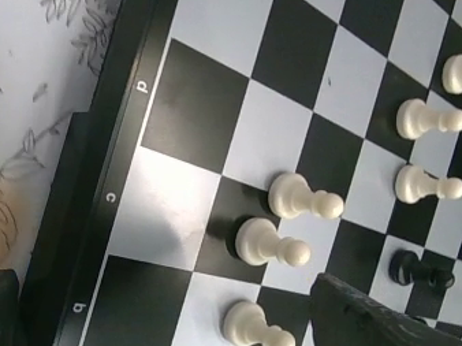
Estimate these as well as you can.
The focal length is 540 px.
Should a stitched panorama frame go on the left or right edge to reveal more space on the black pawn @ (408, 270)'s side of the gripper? Right
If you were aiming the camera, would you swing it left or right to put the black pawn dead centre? Right
